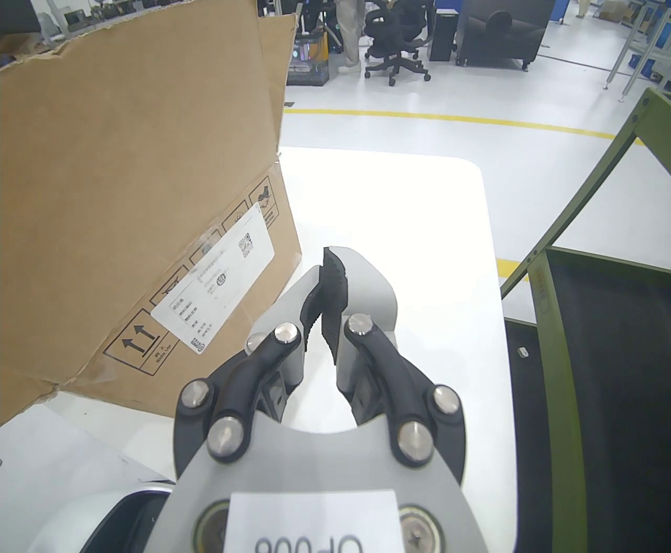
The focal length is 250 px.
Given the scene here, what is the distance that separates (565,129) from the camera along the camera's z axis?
179.2 centimetres

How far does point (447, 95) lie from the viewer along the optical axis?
2.28 m

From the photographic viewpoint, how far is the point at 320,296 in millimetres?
114

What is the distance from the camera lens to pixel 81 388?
0.14 meters

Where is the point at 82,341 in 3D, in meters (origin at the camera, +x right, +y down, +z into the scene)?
(-0.130, 0.037, 0.132)

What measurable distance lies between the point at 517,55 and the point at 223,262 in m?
3.81

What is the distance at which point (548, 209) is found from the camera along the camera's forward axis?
4.316 ft

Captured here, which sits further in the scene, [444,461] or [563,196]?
[563,196]

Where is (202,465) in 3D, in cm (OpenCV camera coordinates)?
(-2.6, 4.2, 5.4)

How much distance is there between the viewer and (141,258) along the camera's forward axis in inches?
5.87

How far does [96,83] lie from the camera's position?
0.10 metres

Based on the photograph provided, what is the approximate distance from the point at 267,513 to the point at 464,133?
242.4 cm

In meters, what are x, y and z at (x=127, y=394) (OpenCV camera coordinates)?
(-0.135, 0.084, 0.170)

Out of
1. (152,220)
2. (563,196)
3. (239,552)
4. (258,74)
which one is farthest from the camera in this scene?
(563,196)

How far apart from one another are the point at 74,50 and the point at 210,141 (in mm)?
79

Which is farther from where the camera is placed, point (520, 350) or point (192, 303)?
point (520, 350)

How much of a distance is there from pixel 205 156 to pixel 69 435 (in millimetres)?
1159

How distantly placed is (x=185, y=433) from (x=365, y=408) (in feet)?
0.17

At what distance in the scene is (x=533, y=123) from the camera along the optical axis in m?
1.89

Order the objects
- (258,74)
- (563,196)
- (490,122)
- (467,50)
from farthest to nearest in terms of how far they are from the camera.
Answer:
1. (467,50)
2. (490,122)
3. (563,196)
4. (258,74)

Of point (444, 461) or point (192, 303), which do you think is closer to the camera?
point (444, 461)

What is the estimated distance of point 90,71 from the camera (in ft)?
0.31

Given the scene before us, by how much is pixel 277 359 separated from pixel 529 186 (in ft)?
6.45
